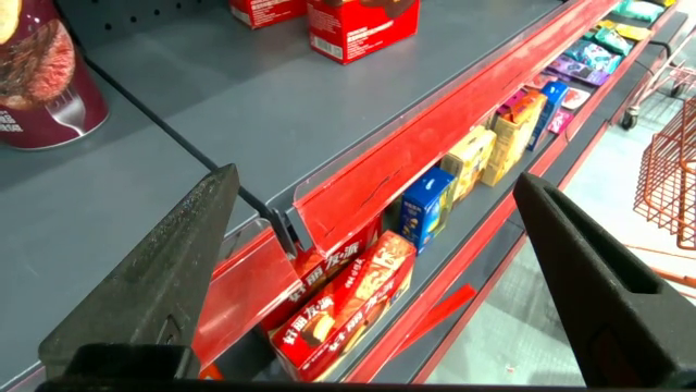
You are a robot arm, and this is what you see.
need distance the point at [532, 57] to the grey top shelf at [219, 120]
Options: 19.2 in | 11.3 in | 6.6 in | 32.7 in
11.3 in
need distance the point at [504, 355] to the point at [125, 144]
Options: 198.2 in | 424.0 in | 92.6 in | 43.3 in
43.3 in
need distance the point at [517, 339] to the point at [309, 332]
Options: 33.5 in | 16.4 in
33.5 in
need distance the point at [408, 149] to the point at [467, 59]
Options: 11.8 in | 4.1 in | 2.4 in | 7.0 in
4.1 in
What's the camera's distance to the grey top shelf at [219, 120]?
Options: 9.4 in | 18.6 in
9.4 in
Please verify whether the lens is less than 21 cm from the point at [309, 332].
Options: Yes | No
No
